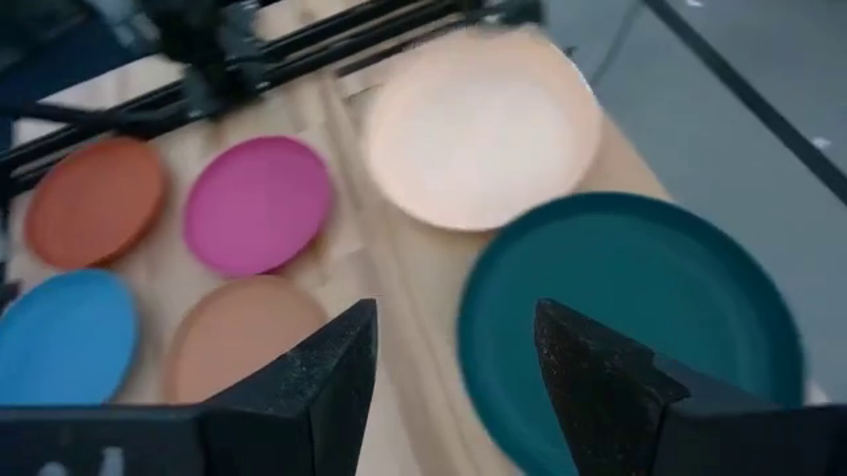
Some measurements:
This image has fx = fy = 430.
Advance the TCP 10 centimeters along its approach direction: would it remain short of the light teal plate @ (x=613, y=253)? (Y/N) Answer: Y
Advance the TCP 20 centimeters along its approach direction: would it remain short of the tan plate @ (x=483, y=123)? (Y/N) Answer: Y
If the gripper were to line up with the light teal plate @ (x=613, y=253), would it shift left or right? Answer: right
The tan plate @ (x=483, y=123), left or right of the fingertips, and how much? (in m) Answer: 0.044 meters to the right
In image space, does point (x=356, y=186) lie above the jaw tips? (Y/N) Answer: Y
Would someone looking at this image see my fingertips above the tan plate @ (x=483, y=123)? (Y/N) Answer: N
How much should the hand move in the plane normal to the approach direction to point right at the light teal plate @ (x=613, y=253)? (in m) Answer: 0.124 meters to the right / 0.058 meters down
